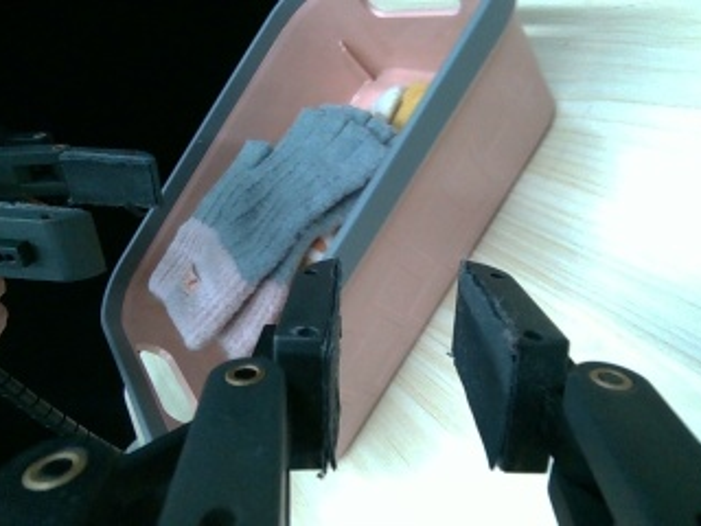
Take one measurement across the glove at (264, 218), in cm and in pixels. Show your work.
True size ≈ 16.0 cm
Edge pixels: (181, 337), (344, 106)
Size in the image = √((344 - 181)² + (337 - 106)²) = 283 px
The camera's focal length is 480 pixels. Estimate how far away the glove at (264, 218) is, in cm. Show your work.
Depth = focal length · true size / size in the image = 480 · 16.0 / 283 = 27.1 cm
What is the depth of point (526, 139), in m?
0.240
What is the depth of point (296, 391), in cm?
7.4
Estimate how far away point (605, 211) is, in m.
0.215
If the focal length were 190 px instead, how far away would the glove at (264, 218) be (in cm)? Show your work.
Depth = focal length · true size / size in the image = 190 · 16.0 / 283 = 10.7 cm
